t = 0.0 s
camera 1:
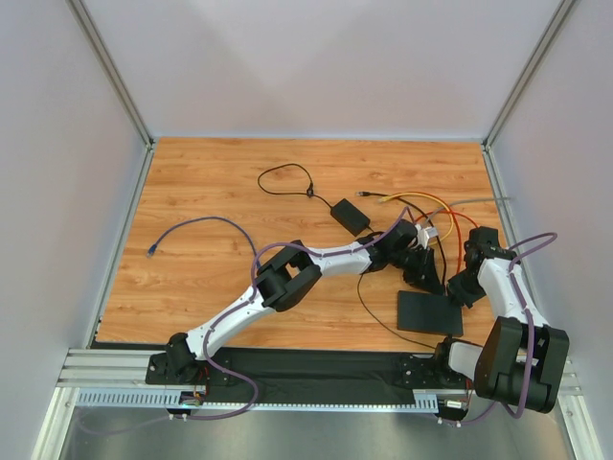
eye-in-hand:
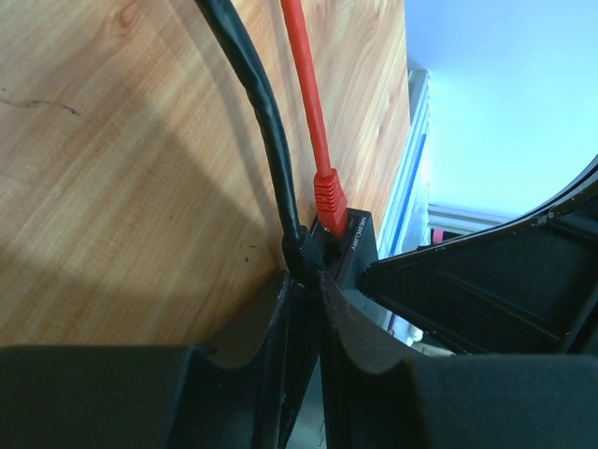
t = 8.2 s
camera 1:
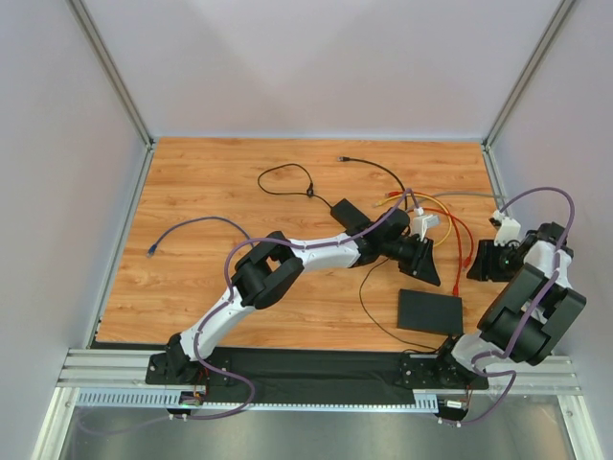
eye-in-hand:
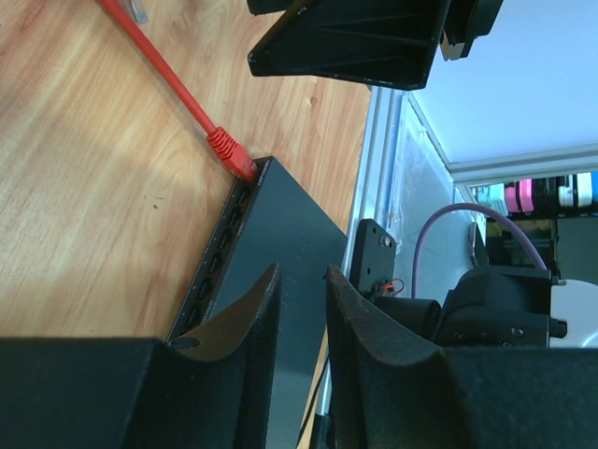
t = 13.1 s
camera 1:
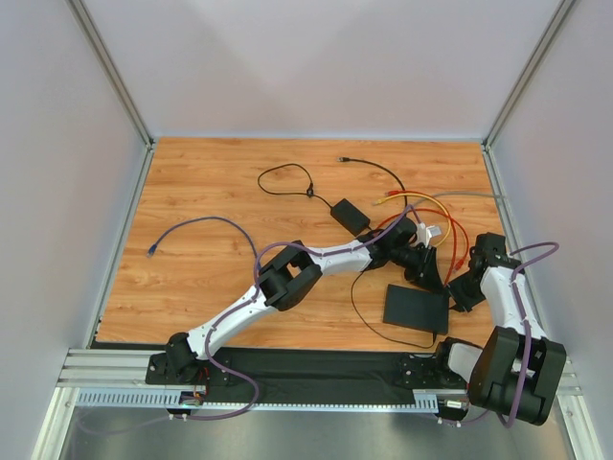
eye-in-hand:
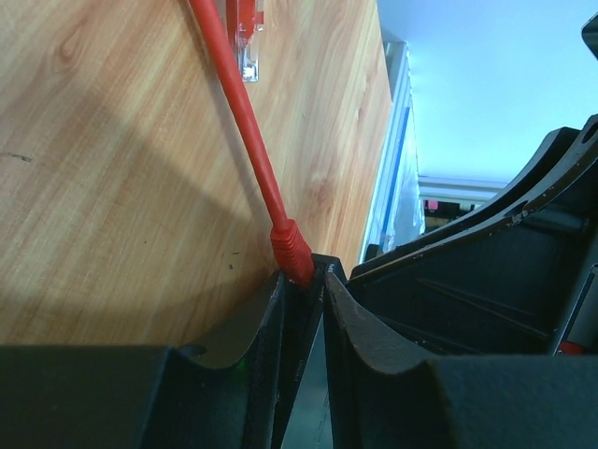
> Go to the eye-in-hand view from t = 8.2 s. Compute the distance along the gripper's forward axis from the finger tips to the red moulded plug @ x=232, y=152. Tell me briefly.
8.0 centimeters from the fingertips.
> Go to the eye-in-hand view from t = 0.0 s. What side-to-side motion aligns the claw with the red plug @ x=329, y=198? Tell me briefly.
Approximately 1.1 centimeters right.
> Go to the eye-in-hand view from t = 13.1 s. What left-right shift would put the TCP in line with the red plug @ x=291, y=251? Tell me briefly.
Something like 0.4 centimeters left.
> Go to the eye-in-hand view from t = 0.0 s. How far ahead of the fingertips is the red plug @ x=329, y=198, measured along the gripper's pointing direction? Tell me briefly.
That'd be 2.4 centimeters.
